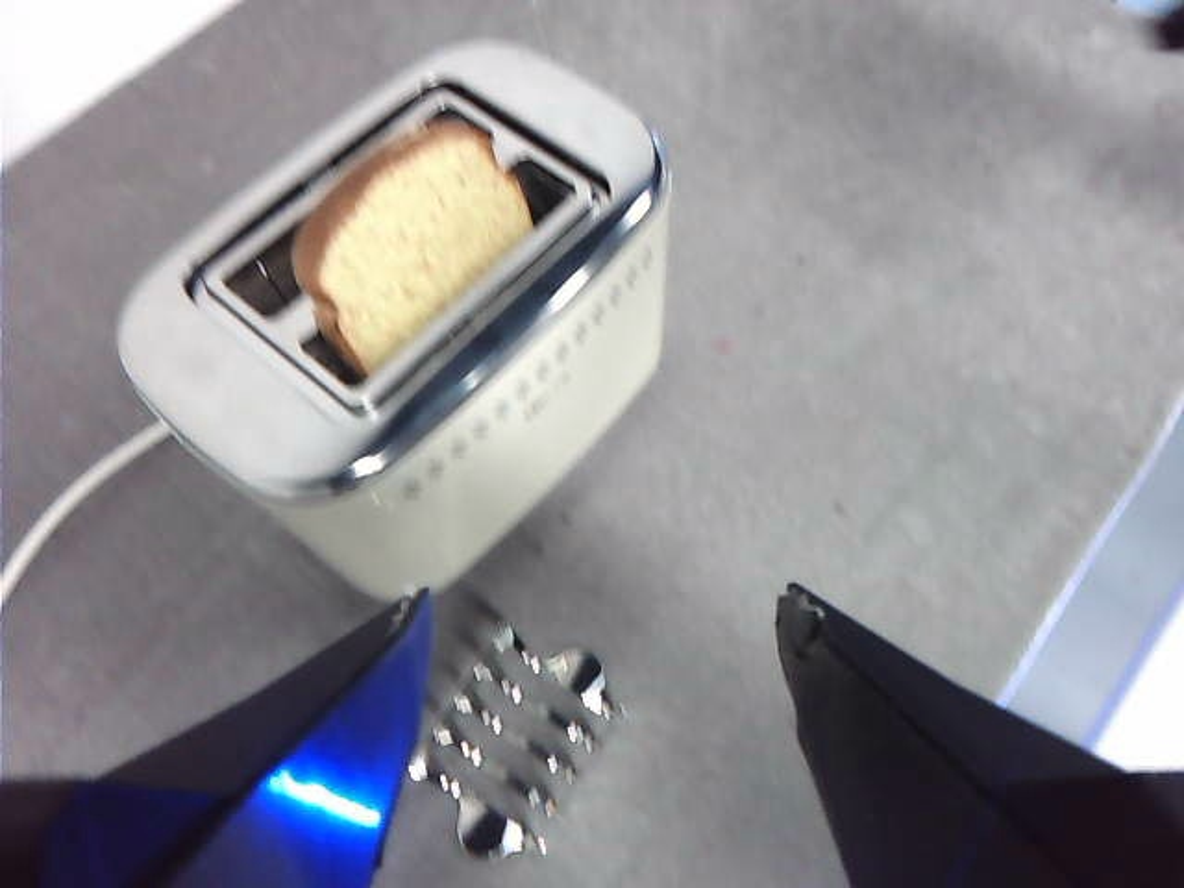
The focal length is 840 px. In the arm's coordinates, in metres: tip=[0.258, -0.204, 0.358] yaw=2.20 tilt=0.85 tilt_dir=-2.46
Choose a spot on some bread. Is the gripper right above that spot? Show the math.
Bread: at (417, 222)
Going straight down, the gripper lands at: (651, 811)
Error right in the image ≈ -0.088 m
Error up in the image ≈ 0.209 m
Image right, in the arm's axes = (cos(yaw), sin(yaw)) = (cos(2.20), sin(2.20)) = (-0.589, 0.808)
Image up, in the arm's axes = (-sin(yaw), cos(yaw)) = (-0.808, -0.589)
Move = error right × image right + error up × image up = -0.088 × (-0.589, 0.808) + 0.209 × (-0.808, -0.589) = (-0.117, -0.194) m
Goal = tip + move = (0.258, -0.204) + (-0.117, -0.194) = (0.141, -0.398) m
Distance to move = √((-0.117)² + (-0.194)²) = 0.227 m
Lined up (within 0.02 m)? 0.227 ≥ 0.02, so no
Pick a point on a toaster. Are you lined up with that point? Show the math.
Toaster: at (400, 470)
Going straight down, the gripper lands at: (651, 811)
Error right in the image ≈ -0.099 m
Error up in the image ≈ 0.118 m
Image right, in the arm's axes = (cos(yaw), sin(yaw)) = (cos(2.20), sin(2.20)) = (-0.589, 0.808)
Image up, in the arm's axes = (-sin(yaw), cos(yaw)) = (-0.808, -0.589)
Move = error right × image right + error up × image up = -0.099 × (-0.589, 0.808) + 0.118 × (-0.808, -0.589) = (-0.037, -0.149) m
Goal = tip + move = (0.258, -0.204) + (-0.037, -0.149) = (0.221, -0.353) m
Distance to move = √((-0.037)² + (-0.149)²) = 0.154 m
Lined up (within 0.02 m)? 0.154 ≥ 0.02, so no
